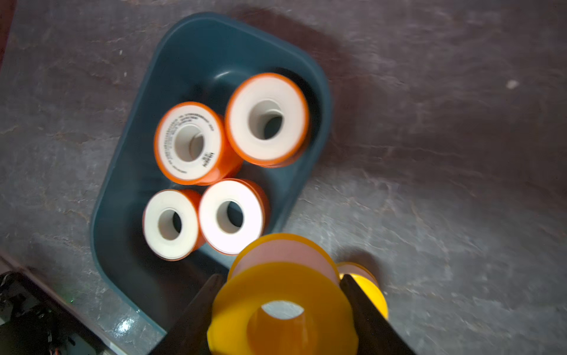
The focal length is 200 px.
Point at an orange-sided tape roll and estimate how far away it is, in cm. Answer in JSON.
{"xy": [198, 158], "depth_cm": 17.7}
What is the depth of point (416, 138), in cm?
18.4
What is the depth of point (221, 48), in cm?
19.1
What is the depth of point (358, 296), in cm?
7.3
